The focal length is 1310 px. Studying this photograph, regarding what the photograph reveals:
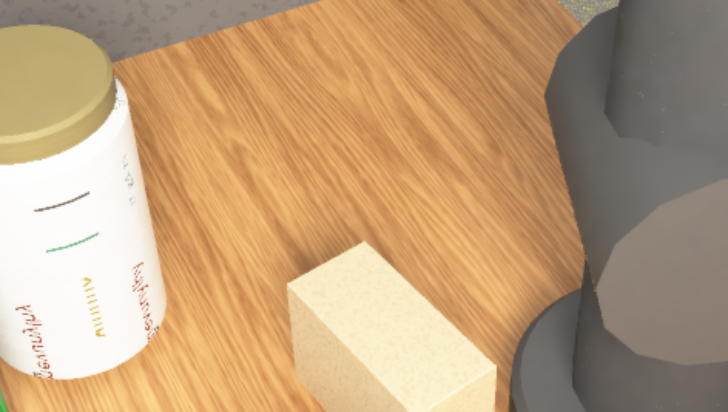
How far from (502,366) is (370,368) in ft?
0.339

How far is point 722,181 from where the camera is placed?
411 millimetres

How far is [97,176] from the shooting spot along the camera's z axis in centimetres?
54.6

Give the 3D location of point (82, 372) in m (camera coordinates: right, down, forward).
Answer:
(-0.128, 0.076, 0.613)

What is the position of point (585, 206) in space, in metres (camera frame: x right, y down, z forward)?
(0.078, 0.000, 0.459)

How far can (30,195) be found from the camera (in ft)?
1.753

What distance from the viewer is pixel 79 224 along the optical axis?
554 millimetres

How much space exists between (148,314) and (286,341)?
0.066 metres

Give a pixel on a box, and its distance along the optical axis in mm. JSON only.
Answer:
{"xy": [392, 372], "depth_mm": 534}

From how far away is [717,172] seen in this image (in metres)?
0.413

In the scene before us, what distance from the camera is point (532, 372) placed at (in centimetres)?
57.0

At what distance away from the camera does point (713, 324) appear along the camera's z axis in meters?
0.461

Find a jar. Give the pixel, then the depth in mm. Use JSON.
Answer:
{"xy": [45, 198], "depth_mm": 537}

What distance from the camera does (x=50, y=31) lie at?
1.859 ft
